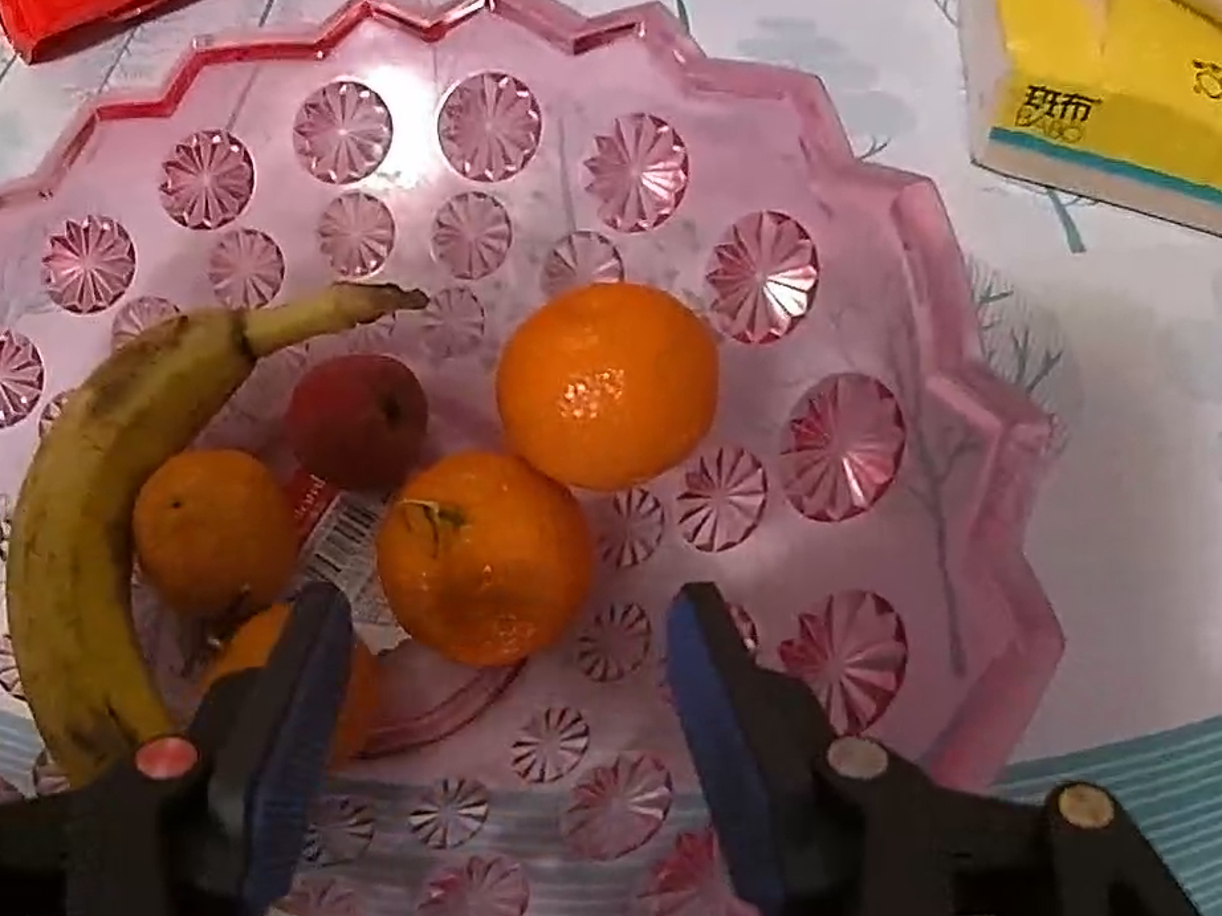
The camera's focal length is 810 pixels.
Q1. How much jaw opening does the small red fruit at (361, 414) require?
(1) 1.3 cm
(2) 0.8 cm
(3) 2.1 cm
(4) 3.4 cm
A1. (4) 3.4 cm

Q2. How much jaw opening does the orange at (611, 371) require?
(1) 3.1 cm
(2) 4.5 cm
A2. (2) 4.5 cm

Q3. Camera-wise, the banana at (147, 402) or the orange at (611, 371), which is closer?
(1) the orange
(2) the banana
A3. (1) the orange

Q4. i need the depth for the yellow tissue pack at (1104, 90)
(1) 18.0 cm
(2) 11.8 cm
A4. (1) 18.0 cm

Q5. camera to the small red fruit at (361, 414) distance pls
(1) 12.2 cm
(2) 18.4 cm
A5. (2) 18.4 cm

